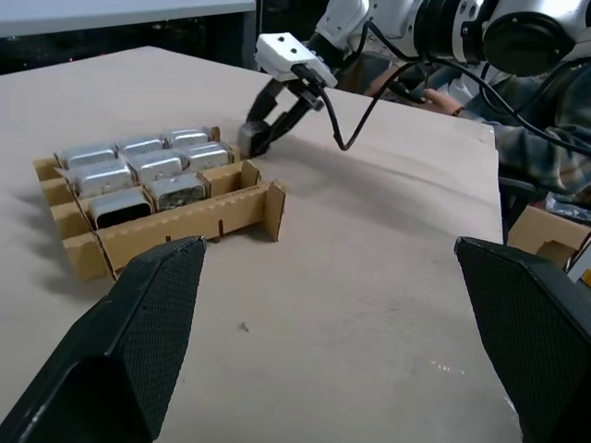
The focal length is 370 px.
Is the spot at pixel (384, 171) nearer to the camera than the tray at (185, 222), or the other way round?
tray at (185, 222)
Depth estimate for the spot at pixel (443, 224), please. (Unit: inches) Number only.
14.5
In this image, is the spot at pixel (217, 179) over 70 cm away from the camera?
No
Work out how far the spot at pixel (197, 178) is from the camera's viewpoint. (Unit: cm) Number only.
30.6
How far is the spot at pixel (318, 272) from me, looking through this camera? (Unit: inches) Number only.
11.4
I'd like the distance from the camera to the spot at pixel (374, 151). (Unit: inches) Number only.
19.3
